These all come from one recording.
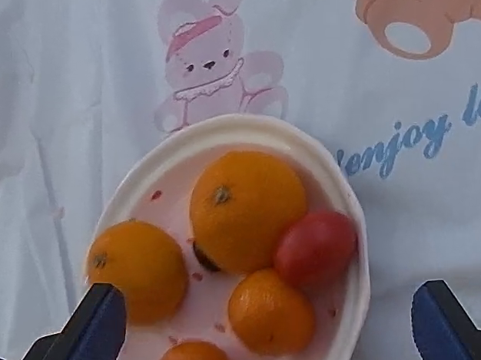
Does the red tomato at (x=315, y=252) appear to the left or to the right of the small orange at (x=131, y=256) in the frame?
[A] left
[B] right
[B]

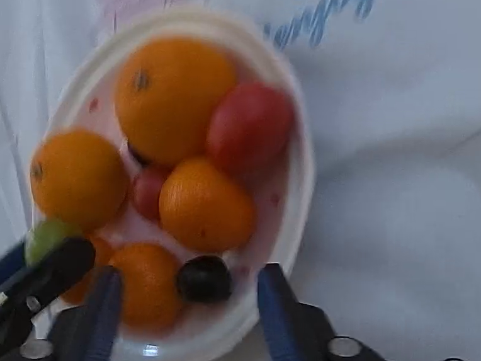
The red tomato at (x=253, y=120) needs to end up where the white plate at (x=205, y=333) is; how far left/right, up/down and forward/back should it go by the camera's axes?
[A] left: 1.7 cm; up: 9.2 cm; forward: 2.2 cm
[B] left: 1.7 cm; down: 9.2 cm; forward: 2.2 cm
[B]

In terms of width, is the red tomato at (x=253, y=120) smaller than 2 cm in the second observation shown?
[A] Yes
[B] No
[B]

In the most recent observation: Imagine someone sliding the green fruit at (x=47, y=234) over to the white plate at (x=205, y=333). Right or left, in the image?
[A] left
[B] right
[B]

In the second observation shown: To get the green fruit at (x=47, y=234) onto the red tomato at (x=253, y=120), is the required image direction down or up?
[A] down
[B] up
[B]

